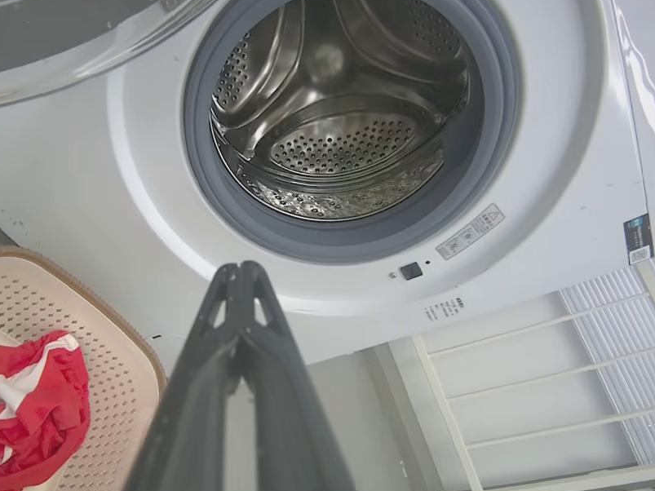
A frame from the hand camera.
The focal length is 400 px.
Operator: Does pixel (258, 107) sit beyond the 62 in mark from the camera?
Robot: nope
Operator: What distance is pixel (389, 430) from the camera at?
Robot: approximately 69.7 in
Operator: Measure the straight-line distance from pixel (505, 382) to pixel (449, 359).
Robot: approximately 9.5 in
Operator: From pixel (186, 183), how far is pixel (358, 318)?
Robot: approximately 11.7 in
Operator: In terms of distance from the camera, by what margin does pixel (505, 382) exceed pixel (186, 183)?
Robot: approximately 56.2 in
Operator: what depth is pixel (449, 359) at
Robot: approximately 78.7 in
